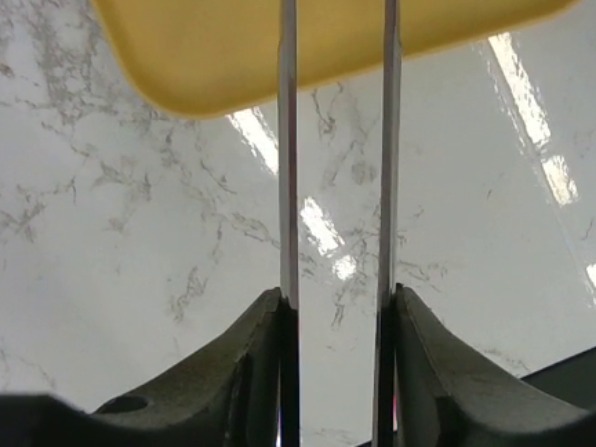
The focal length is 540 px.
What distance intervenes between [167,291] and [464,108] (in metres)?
0.190

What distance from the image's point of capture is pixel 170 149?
0.279 metres

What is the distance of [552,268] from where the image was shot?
0.294 meters

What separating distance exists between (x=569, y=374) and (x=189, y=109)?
27.2 centimetres

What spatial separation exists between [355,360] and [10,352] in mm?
208

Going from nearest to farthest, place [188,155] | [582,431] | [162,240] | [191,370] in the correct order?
[582,431], [191,370], [188,155], [162,240]

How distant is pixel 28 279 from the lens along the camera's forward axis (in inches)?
12.42

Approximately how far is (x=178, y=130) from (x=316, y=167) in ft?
0.232

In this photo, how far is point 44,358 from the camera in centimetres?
33.9

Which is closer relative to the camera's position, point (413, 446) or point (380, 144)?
point (413, 446)

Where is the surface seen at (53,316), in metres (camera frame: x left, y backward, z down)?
(0.142, -0.325, 0.054)

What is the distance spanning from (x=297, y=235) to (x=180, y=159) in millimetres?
71

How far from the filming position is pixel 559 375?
1.059 feet

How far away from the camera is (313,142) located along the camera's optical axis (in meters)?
0.273

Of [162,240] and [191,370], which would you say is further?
[162,240]

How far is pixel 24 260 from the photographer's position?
1.018ft

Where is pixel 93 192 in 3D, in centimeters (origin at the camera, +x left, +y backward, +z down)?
(10.6, -29.1, -1.6)

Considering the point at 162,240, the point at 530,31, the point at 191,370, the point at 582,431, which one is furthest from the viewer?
the point at 162,240

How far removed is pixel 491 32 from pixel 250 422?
212mm

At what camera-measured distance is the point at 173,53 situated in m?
0.256

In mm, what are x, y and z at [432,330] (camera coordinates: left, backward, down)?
(-27, -107, 22)

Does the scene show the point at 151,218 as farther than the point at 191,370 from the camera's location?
Yes

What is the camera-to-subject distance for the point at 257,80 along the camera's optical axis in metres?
0.258
